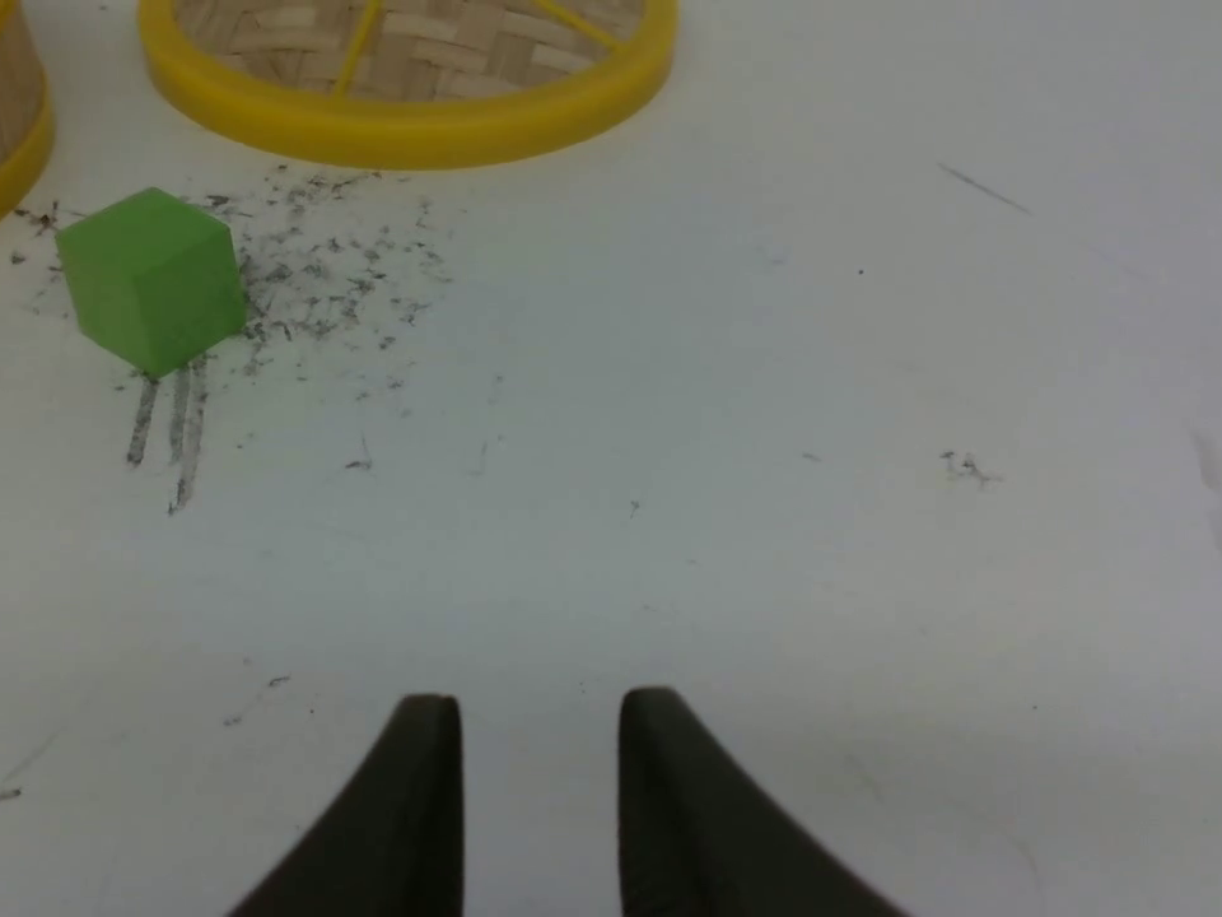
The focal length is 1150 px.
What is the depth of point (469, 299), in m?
0.361
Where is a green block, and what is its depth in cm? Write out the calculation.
Location: (147, 256)
Endpoints: (117, 202), (192, 358)
Apparent size = sqrt((192 - 117)^2 + (358 - 202)^2) = 173 px
Physical size: about 4.8 cm
Distance = focal length * physical size / apparent size = 1150 * 4.8 / 173 = 31.9 cm
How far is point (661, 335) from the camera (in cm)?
34.9
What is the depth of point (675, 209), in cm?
40.2
